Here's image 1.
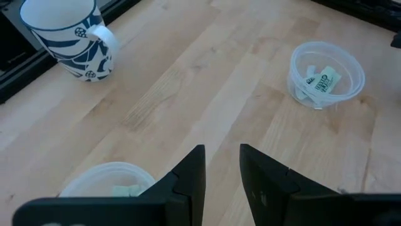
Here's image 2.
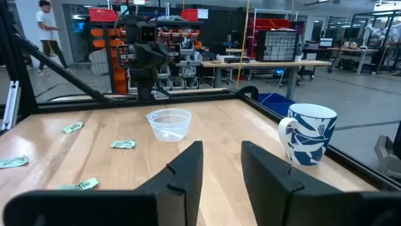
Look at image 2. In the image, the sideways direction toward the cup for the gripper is right.
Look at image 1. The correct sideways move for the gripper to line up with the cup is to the left.
